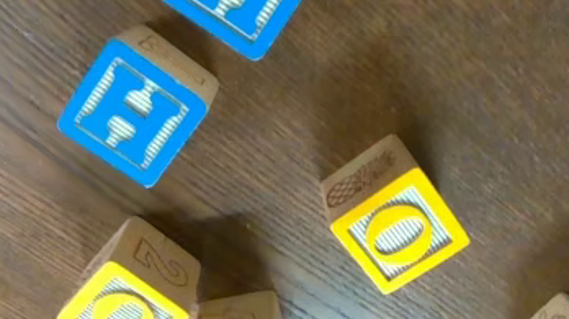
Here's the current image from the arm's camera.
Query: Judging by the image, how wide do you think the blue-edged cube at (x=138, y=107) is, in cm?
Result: Just about 2.9 cm.
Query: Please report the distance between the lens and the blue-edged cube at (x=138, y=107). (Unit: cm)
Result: I'd estimate 13.7 cm.
